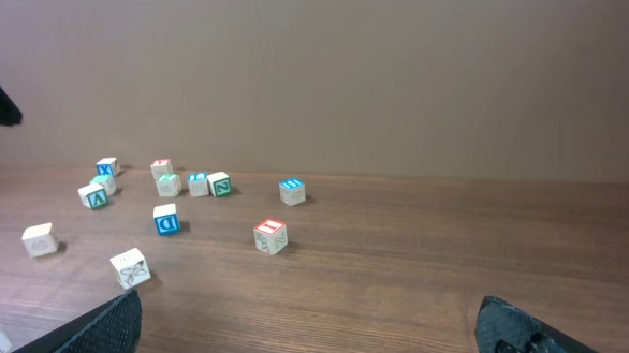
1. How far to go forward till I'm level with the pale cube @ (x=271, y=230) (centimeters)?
28.6 centimeters
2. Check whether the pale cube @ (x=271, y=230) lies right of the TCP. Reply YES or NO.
NO
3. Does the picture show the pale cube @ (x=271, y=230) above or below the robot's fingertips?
above
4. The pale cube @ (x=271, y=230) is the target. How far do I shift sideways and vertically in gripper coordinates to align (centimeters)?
left: 4.8 centimeters, then down: 15.3 centimeters
